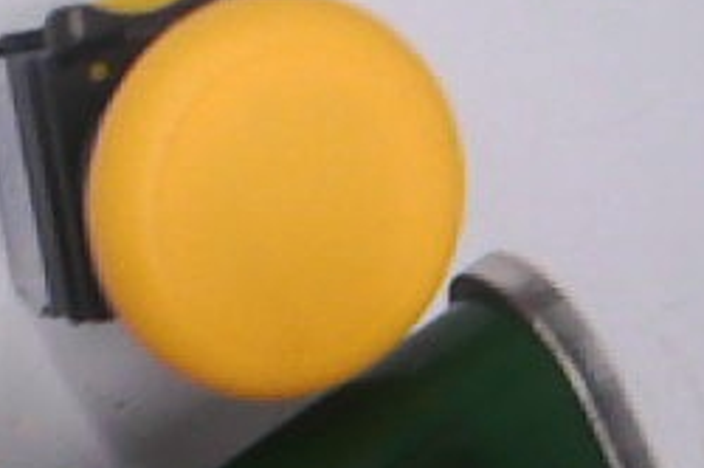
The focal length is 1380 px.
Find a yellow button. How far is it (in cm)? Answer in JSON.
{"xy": [277, 156], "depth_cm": 13.2}
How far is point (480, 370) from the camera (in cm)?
15.8
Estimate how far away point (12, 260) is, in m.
0.198
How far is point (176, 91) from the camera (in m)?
0.129
